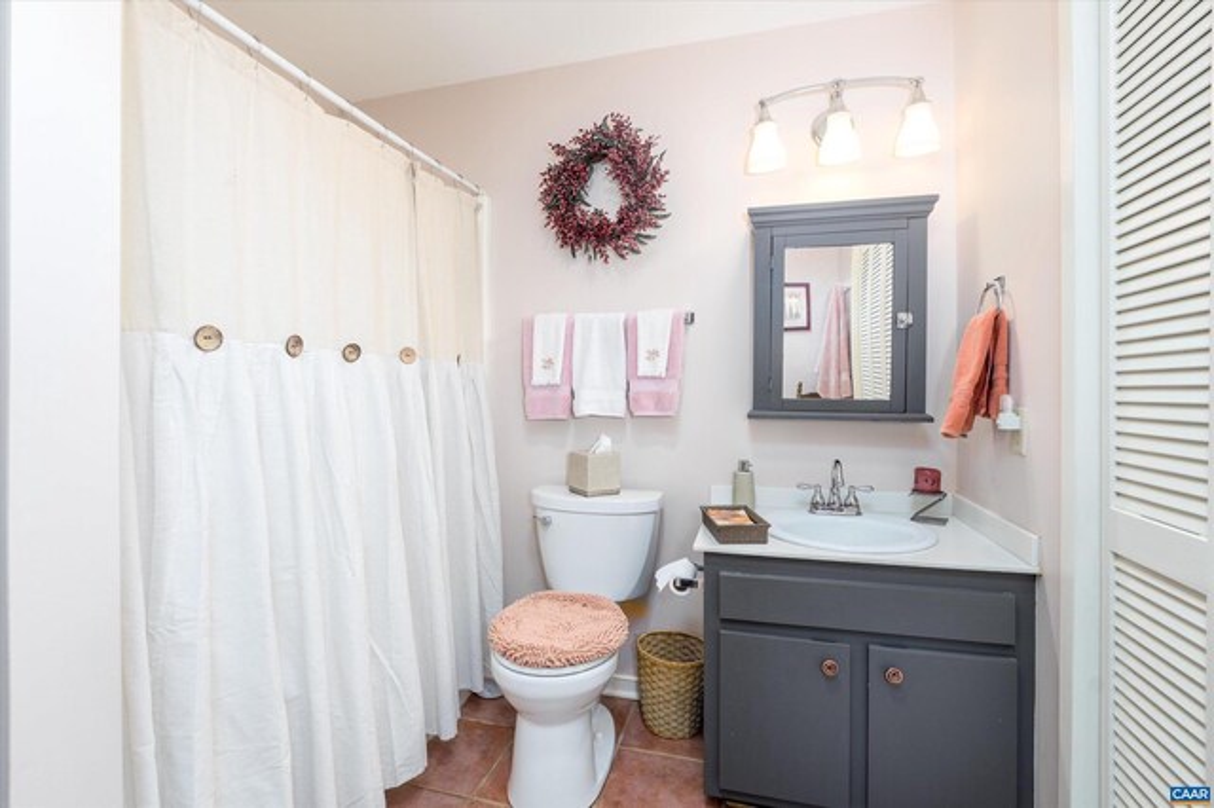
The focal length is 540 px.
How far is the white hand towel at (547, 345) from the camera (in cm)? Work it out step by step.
Edges: (551, 313), (548, 386)
Actual size ≈ 27.6 cm
Size in the image = √((551 − 548)² + (386 − 313)²) = 73 px
Depth = focal length × actual size / size in the image = 540 × 27.6 / 73 = 204.2 cm
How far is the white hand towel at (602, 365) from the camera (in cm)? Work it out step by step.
Edges: (599, 313), (599, 417)
Actual size ≈ 38.4 cm
Size in the image = 417 − 313 = 104 px
Depth = focal length × actual size / size in the image = 540 × 38.4 / 104 = 199.4 cm
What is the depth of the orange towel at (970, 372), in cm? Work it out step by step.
Edges: (993, 306), (964, 437)
Actual size ≈ 35.1 cm
Size in the image = √((993 − 964)² + (437 − 306)²) = 134 px
Depth = focal length × actual size / size in the image = 540 × 35.1 / 134 = 141.4 cm
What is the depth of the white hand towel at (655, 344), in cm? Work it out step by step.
Edges: (655, 309), (655, 378)
Actual size ≈ 24.7 cm
Size in the image = 378 − 309 = 69 px
Depth = focal length × actual size / size in the image = 540 × 24.7 / 69 = 193.3 cm
